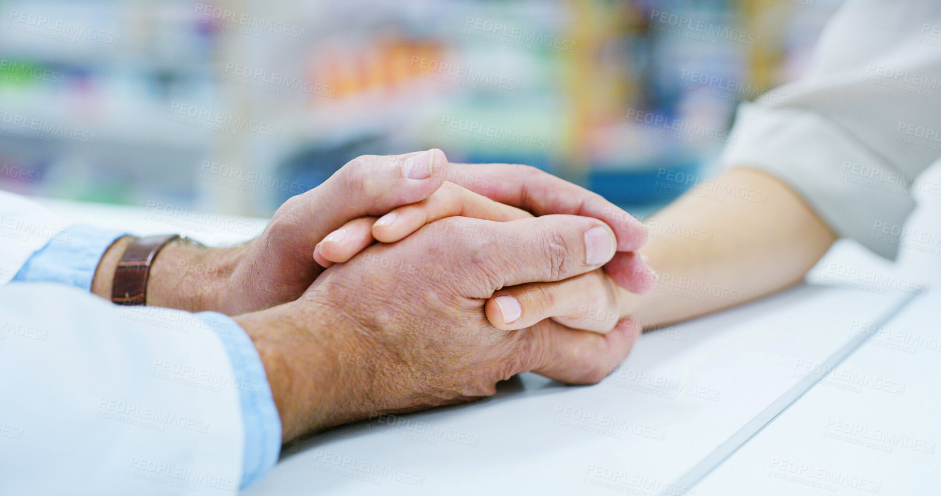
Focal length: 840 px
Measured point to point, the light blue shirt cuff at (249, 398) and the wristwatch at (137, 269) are 26.5 cm apart.
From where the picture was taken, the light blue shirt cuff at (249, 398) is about 41.1 cm away.
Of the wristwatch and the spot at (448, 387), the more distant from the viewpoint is the wristwatch.
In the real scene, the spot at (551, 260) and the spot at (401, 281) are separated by 9.1 cm, point to point.
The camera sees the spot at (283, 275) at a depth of 54.4 cm.
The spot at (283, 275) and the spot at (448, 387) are 13.2 cm apart.
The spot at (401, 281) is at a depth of 49.1 cm.
